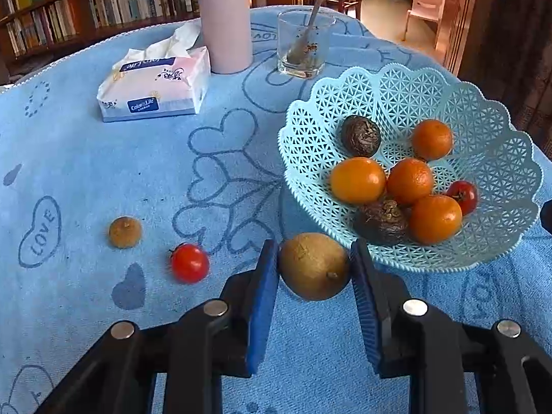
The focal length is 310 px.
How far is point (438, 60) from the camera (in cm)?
148.5
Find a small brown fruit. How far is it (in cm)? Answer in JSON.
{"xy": [125, 231], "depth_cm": 20.6}
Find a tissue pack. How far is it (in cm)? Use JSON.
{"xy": [154, 85], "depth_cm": 29.8}
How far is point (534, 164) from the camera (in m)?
0.212
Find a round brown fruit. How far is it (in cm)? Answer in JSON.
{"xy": [313, 266], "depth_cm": 10.9}
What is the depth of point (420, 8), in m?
2.533
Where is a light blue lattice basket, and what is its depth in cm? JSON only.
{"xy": [496, 118], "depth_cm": 26.0}
